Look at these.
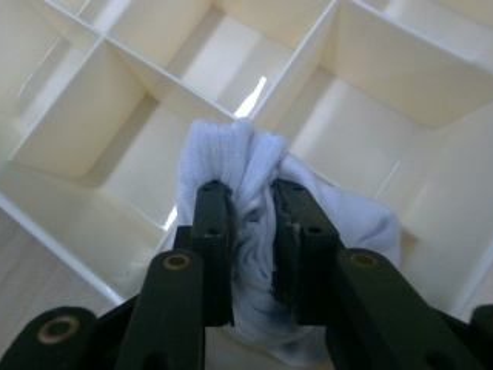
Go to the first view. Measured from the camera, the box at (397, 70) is 5 inches away.
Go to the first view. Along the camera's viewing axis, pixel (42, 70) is 7 inches out.
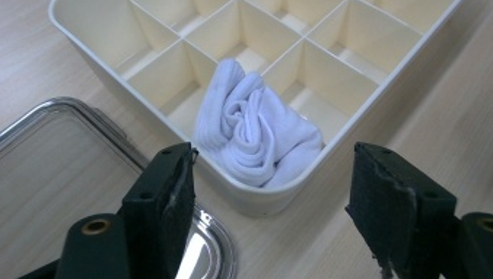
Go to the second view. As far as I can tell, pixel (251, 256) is 8 inches from the camera.
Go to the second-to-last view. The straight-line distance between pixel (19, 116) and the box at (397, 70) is 7 inches.
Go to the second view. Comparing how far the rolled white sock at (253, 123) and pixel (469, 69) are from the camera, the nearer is the rolled white sock at (253, 123).
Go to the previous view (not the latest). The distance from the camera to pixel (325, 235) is 3 inches.
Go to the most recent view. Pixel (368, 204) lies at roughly 4 inches from the camera.
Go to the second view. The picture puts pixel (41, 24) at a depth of 12 inches.
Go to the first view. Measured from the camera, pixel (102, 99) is 5 inches away.
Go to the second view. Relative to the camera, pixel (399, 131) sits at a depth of 10 inches.
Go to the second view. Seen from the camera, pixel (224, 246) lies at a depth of 8 inches.
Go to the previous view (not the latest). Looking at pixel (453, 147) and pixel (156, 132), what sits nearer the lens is pixel (453, 147).
